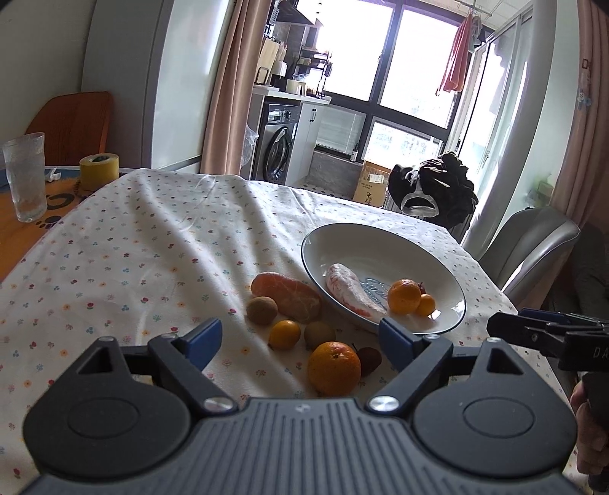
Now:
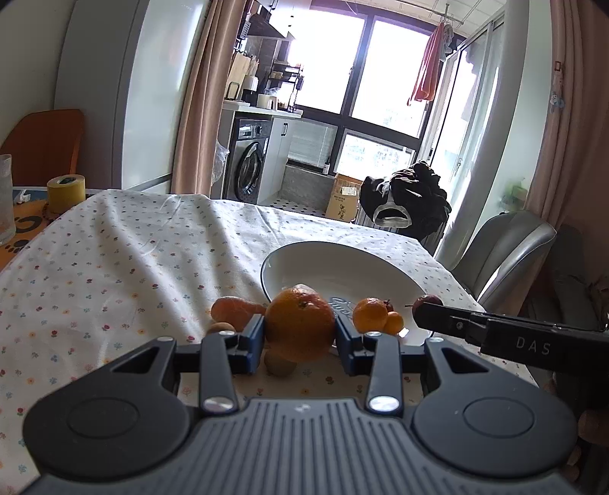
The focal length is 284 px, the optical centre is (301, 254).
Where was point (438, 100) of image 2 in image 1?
[466, 92]
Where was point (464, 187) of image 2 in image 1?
[491, 180]
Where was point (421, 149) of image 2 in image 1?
[449, 139]
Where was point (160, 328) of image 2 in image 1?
[201, 301]
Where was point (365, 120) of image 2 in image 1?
[394, 108]
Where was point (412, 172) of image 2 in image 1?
[440, 162]
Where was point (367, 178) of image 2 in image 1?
[396, 166]
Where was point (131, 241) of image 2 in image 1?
[168, 217]
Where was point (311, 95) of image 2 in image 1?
[339, 82]
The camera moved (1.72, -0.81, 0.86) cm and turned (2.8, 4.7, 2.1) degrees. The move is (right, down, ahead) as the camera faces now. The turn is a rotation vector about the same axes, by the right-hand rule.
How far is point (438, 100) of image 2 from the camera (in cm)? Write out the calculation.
Same point in image 1: (466, 92)
Lens distortion: too large to triangulate
Depth by eye ≈ 202.3 cm
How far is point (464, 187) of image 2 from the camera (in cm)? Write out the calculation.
Same point in image 1: (491, 180)
Lens distortion: too large to triangulate
Depth by eye ≈ 121.9 cm
